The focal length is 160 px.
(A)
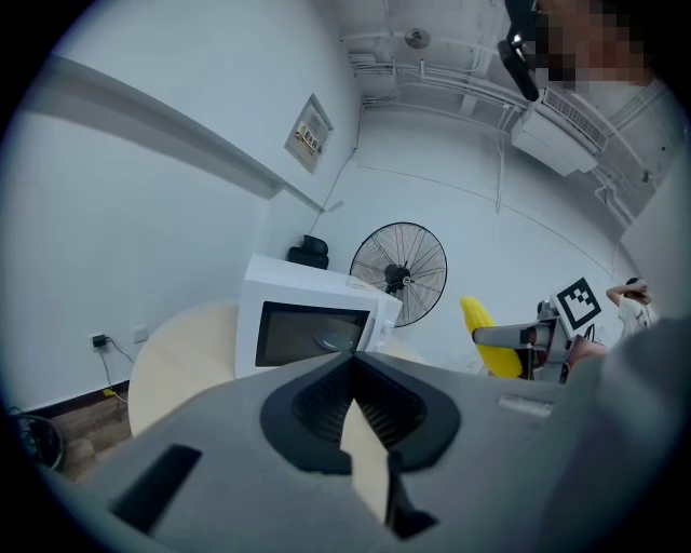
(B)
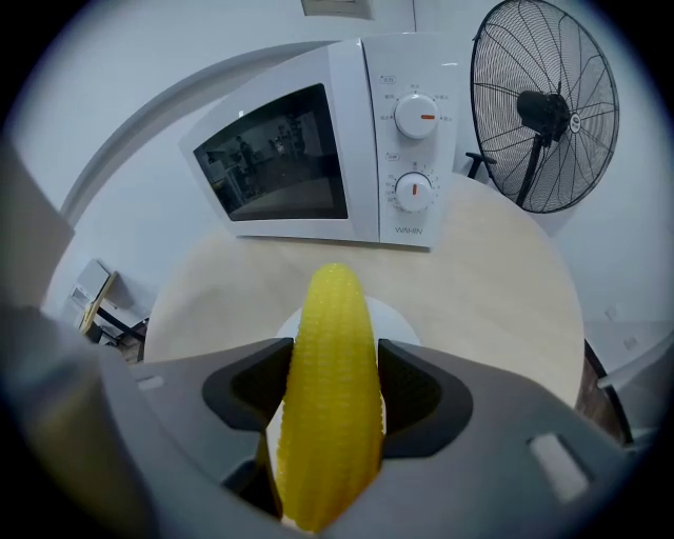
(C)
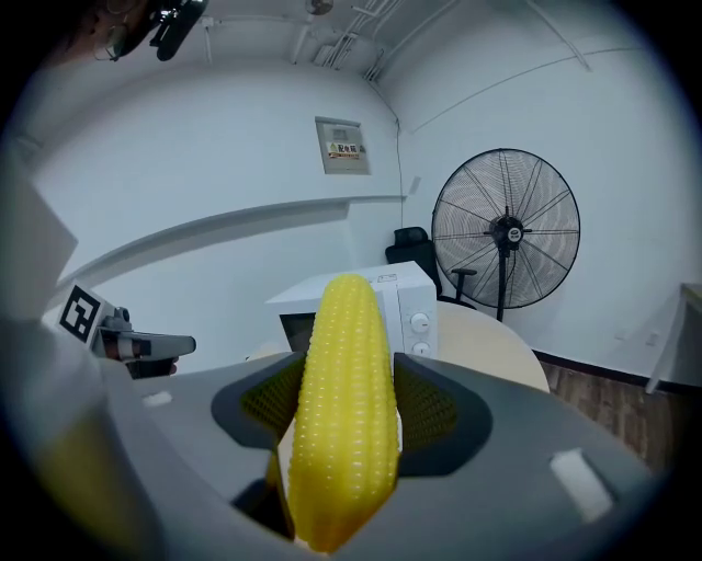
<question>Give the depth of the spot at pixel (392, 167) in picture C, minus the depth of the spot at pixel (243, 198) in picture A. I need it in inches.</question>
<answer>19.5 inches.</answer>
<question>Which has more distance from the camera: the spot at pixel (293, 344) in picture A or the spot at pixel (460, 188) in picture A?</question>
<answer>The spot at pixel (460, 188) in picture A.</answer>
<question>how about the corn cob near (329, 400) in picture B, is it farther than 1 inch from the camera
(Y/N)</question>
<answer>Y.</answer>
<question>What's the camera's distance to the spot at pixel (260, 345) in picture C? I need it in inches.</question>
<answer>About 46.2 inches.</answer>
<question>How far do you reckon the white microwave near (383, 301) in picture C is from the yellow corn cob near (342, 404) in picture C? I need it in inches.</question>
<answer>About 11.4 inches.</answer>
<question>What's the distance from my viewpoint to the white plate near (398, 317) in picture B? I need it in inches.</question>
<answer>About 6.2 inches.</answer>
